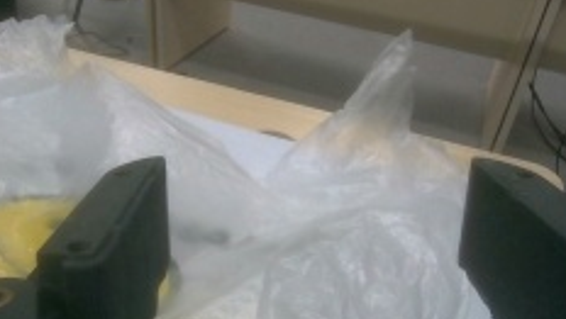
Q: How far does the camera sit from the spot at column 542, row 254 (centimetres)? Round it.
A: 8 centimetres
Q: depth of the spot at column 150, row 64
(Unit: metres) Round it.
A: 2.00 metres
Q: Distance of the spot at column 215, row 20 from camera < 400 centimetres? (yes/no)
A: yes
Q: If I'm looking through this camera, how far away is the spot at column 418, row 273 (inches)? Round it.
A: 10 inches
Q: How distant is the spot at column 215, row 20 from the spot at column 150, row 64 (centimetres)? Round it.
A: 43 centimetres
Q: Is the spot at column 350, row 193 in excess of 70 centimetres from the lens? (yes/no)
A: no
